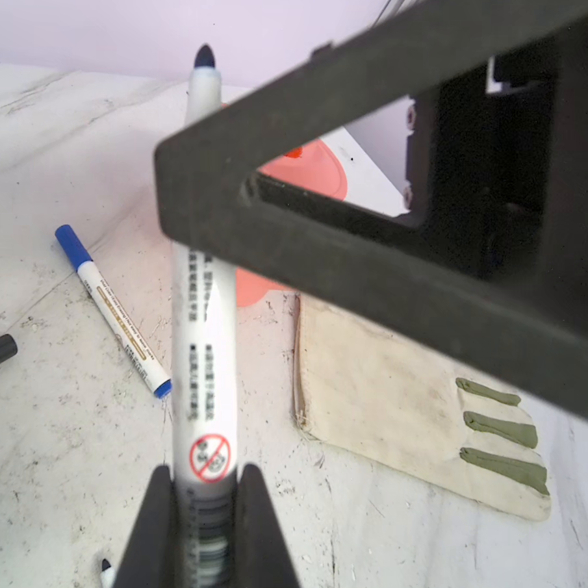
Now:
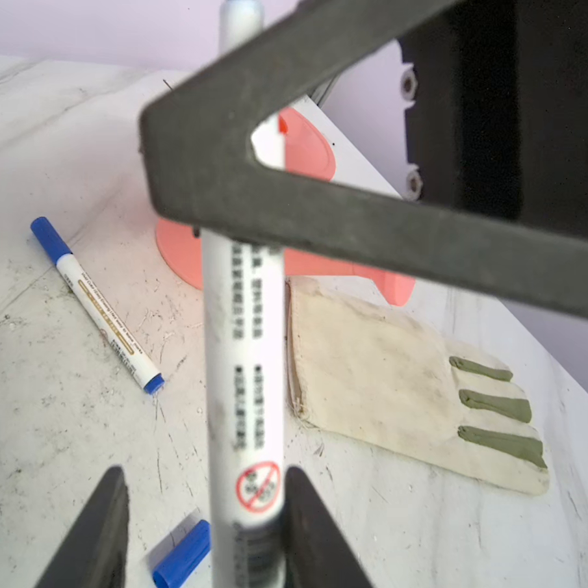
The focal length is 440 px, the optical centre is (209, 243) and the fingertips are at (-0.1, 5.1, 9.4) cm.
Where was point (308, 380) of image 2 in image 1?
[312, 393]
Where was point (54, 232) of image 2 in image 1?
[76, 240]
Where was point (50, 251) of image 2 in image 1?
[72, 257]
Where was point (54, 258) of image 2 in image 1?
[75, 264]
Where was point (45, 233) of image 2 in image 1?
[68, 240]
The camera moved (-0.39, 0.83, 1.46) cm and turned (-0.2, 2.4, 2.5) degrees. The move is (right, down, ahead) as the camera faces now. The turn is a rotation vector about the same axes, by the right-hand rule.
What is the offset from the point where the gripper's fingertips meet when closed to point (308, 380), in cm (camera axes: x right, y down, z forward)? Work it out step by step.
Match in image 1: (312, 393)
Lens distortion: small
Without the rotation = (312, 393) rotated by (0.2, -2.4, -2.5) degrees = (299, 386)
Shift in x = 299 − 308 = -9 px, too small to triangulate
Depth ≈ 32.1 cm
Right of the camera ≈ 7.3 cm
Down from the camera ≈ 9.4 cm
From the fingertips = (right, down, depth) − fingertips = (7.3, 9.4, 32.1) − (-0.1, 5.1, 9.4) = (7.4, 4.3, 22.7) cm
Between the fingers? no
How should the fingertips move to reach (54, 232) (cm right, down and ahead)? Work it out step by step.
Match in image 1: (76, 240)
Lens distortion: small, but non-square pixels can throw off triangulation
Depth ≈ 30.5 cm
Right of the camera = (x − centre x) × depth / focal length = (54 − 209) × 30.5 / 440 = -10.7 cm
Down from the camera = (y − centre y) × depth / focal length = (232 − 243) × 30.5 / 440 = -0.8 cm
From the fingertips = (right, down, depth) − fingertips = (-10.7, -0.8, 30.5) − (-0.1, 5.1, 9.4) = (-10.6, -5.9, 21.1) cm
Between the fingers? no
